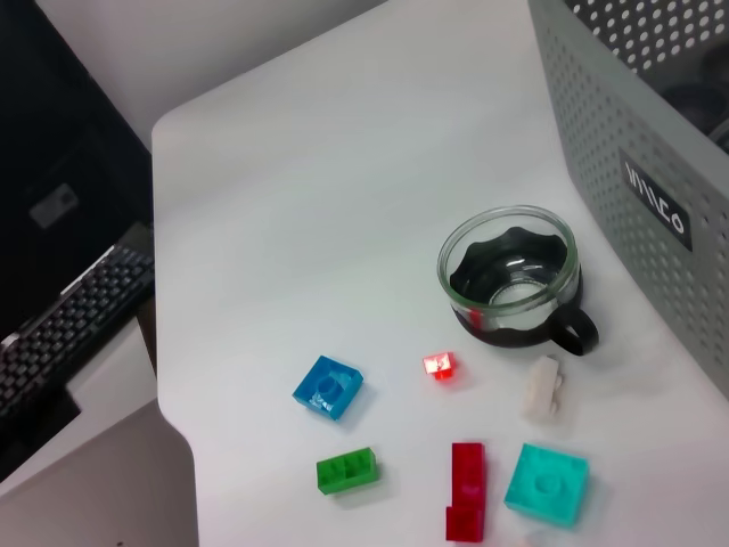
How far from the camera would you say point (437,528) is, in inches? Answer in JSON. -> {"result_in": 13.5}
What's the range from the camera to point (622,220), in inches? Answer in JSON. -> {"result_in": 14.0}
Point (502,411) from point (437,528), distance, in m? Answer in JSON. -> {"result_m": 0.069}
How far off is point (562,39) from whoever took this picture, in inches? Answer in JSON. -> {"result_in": 12.0}
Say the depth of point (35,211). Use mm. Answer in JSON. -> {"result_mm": 739}
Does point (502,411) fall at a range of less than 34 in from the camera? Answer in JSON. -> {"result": true}
